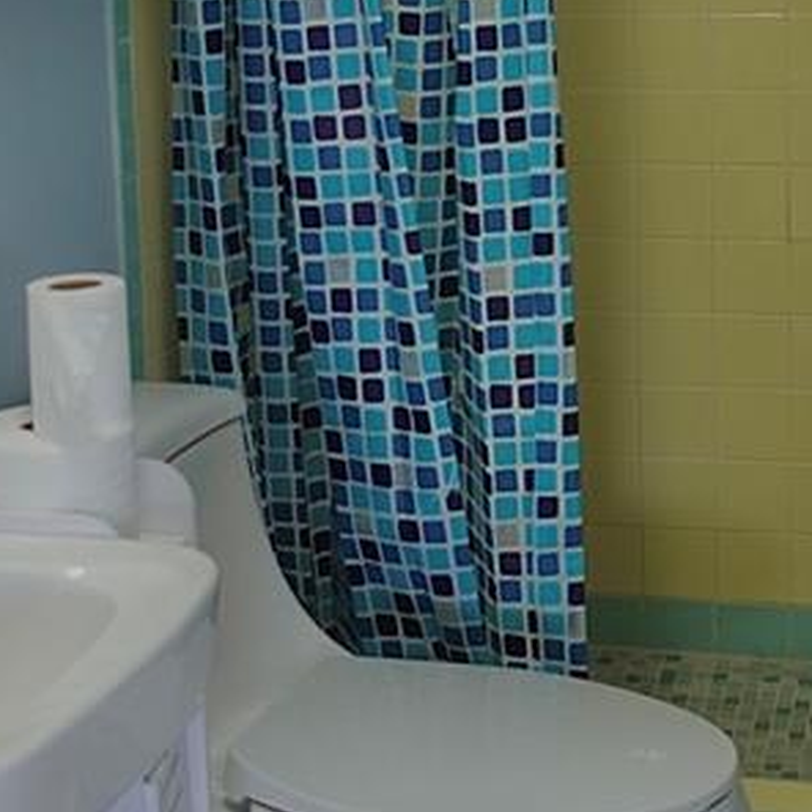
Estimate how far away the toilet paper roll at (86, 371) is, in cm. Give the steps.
Endpoints: (75, 273), (84, 449)
Real span ~ 14.1 cm
Span in the image = sqrt((84 - 75)**2 + (449 - 273)**2) = 176 px
Focal length ~ 2190 px
Distance = focal length * real span / span in the image = 2190 * 14.1 / 176 = 175.4 cm
